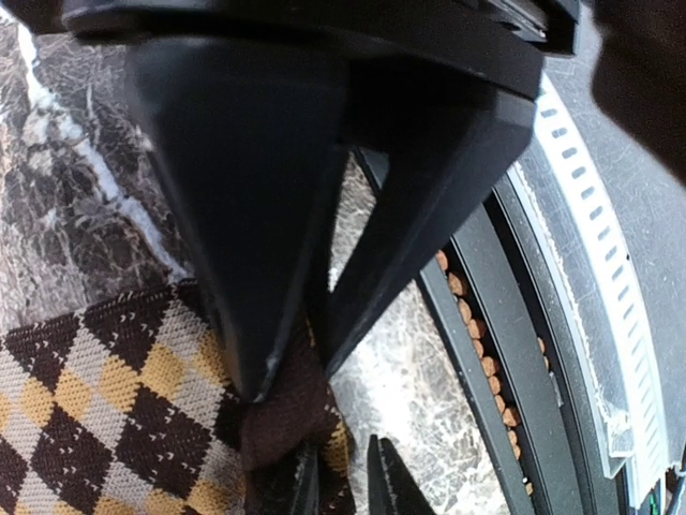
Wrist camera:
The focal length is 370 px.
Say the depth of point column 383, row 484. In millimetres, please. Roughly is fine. 73 mm
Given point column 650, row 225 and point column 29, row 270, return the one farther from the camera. point column 650, row 225
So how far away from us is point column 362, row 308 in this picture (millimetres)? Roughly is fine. 69 mm
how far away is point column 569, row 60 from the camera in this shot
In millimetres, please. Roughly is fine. 167 mm
